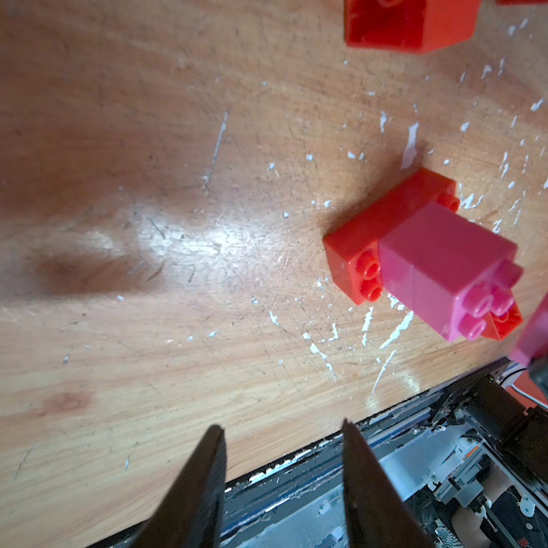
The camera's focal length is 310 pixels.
Should the gripper move to the right or to the left in order to line up with the red lego brick near (397, 25)?
(A) left
(B) right
(B) right
In the frame, which way do you look from the red lego brick near (397, 25) to find the pink brick near (448, 269): down or up?
(A) up
(B) down
(B) down
Which way, right or left, must a person slide the pink brick near (448, 269) in this image to put it in line with the gripper?
(A) left
(B) right
(A) left
